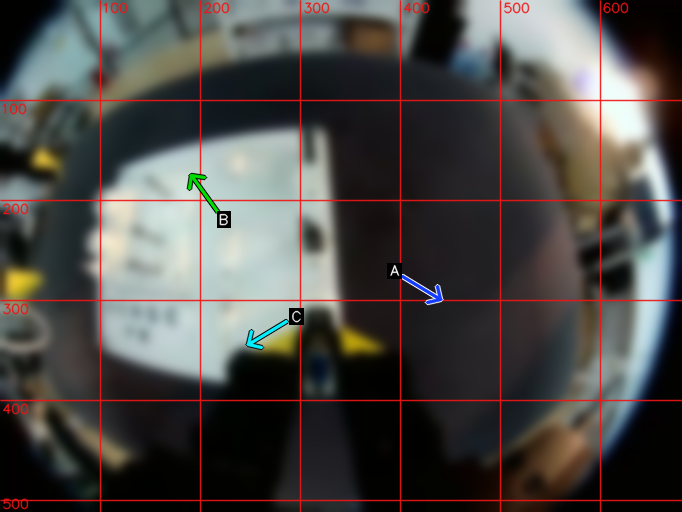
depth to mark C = 17.1 centimetres
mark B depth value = 20.2 centimetres
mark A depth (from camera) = 19.0 centimetres
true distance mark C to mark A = 17.8 centimetres
